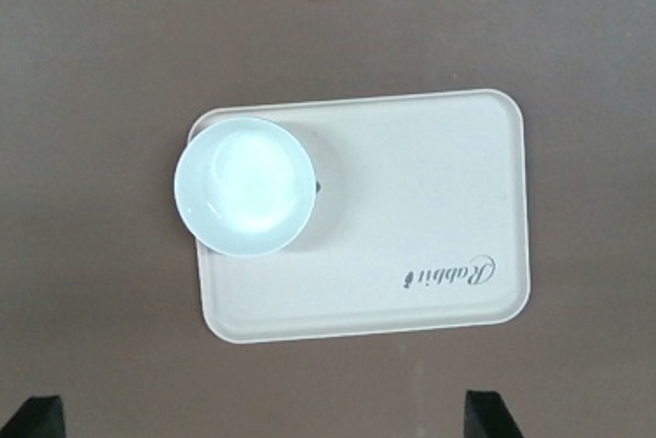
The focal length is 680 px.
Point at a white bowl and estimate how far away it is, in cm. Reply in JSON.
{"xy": [245, 178], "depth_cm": 60.2}
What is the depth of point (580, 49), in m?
0.617
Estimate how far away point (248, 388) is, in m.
0.641
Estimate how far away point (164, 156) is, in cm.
62.0
